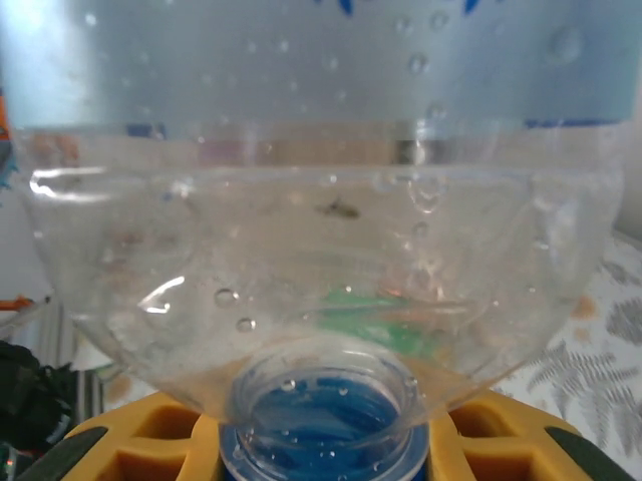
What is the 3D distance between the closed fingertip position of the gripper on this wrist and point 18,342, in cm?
79.7

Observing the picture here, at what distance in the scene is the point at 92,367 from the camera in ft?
1.730

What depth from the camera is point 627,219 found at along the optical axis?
551 millimetres

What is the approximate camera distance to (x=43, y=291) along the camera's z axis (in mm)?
748

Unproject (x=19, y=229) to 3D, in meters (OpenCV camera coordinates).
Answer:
(-0.521, -0.017, 0.674)

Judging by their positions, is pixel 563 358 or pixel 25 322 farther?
pixel 25 322

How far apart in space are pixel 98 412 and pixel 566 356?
1.902 feet

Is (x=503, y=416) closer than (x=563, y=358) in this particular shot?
Yes

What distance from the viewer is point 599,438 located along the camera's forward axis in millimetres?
362

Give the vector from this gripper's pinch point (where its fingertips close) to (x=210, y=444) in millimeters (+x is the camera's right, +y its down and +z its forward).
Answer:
(-18, -3, -34)

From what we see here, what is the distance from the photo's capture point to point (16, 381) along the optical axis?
46.1 cm

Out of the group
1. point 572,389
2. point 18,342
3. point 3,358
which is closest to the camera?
point 572,389

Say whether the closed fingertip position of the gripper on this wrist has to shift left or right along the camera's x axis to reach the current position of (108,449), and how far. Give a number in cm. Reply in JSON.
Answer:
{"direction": "left", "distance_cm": 3.2}

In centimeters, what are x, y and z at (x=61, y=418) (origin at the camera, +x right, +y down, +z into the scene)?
(-33.6, 23.1, 50.6)

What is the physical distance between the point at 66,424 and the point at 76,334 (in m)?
0.184

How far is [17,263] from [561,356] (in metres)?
0.855

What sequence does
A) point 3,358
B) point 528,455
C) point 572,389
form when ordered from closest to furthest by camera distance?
1. point 528,455
2. point 572,389
3. point 3,358

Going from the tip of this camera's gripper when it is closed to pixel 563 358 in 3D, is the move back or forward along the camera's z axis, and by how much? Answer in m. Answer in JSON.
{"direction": "forward", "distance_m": 0.330}

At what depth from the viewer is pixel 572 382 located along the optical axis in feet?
1.325

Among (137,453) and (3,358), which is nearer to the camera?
(137,453)

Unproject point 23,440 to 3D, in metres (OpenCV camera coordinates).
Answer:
(-0.361, 0.243, 0.474)

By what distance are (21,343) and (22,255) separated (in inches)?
6.06

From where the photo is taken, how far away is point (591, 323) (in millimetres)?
445

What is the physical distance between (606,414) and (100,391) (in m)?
0.608

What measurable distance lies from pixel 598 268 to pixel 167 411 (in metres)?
0.567

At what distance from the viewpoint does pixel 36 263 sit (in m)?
0.716

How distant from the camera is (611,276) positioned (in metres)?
0.481
